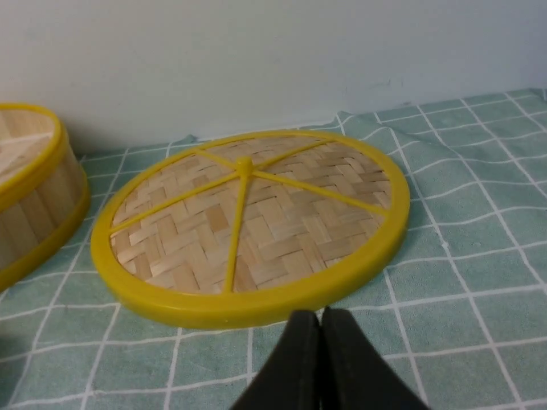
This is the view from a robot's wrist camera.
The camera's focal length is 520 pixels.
**How distant is point column 298, row 89 from point column 78, row 380 (inches)?**
approx. 14.0 inches

**Looking at this photo, what's the depth of point column 515, row 318 (inches)?**
approx. 11.6 inches

**how far is it point column 515, row 318 to point column 390, row 208
Answer in inches.**
approx. 4.5 inches

